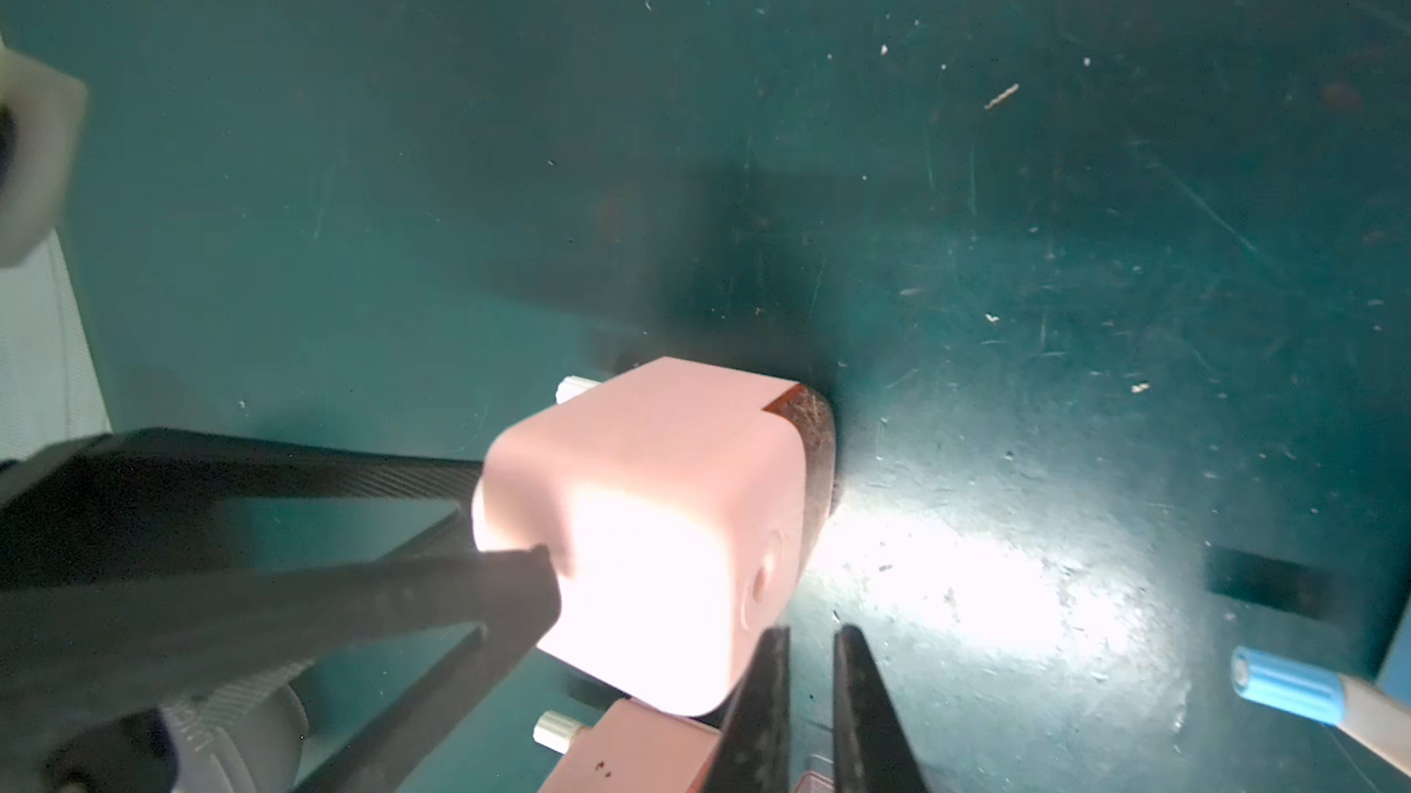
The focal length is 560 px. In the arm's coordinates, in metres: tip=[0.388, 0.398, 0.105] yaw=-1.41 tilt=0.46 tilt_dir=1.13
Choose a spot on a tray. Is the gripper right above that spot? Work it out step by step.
Tray: pixel (809, 432)
Spot straight below the gripper: (897, 465)
Error right in the image ≈ -0.022 m
Error up in the image ≈ 0.016 m
Image right, in the arm's axes = (cos(yaw), sin(yaw)) = (cos(-1.41), sin(-1.41)) = (0.160, -0.987)
Image up, in the arm's axes = (-sin(yaw), cos(yaw)) = (0.987, 0.160)
Move = error right · image right + error up · image up = -0.022 · (0.160, -0.987) + 0.016 · (0.987, 0.160) = (0.012, 0.024) m
Target = tip + move = (0.388, 0.398) + (0.012, 0.024) = (0.400, 0.422) m
Length of the move = √(0.012² + 0.024²) = 0.027 m
Lined up (within 0.02 m)? 0.027 ≥ 0.02, so no
